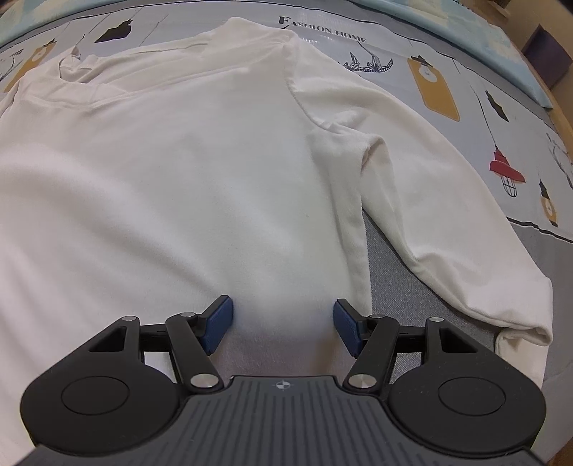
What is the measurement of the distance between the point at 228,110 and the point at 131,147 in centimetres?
8.3

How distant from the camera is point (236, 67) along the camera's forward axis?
0.689ft

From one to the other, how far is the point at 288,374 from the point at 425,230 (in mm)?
146

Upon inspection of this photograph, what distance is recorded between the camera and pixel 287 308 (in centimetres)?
15.9

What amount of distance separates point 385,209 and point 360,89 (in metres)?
0.119

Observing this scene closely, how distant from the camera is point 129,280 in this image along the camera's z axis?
0.145 metres

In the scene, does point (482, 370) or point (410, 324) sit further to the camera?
point (410, 324)

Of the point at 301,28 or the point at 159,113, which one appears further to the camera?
the point at 301,28

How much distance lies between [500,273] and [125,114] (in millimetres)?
369

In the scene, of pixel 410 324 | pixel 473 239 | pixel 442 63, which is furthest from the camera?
pixel 442 63

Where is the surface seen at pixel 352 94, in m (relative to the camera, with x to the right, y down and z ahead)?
(0.061, -0.130, 0.210)

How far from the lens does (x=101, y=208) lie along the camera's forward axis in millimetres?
154

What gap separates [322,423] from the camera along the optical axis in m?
0.044

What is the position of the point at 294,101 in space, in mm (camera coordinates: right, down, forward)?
(9, -115, 201)

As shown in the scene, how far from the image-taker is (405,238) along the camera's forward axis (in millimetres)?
182

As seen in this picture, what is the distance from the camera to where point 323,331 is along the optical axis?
6.22 inches

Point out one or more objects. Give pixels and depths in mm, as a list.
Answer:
- printed bedsheet [447, 90]: 275 mm
- white shirt [186, 172]: 171 mm

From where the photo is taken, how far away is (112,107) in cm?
18.2
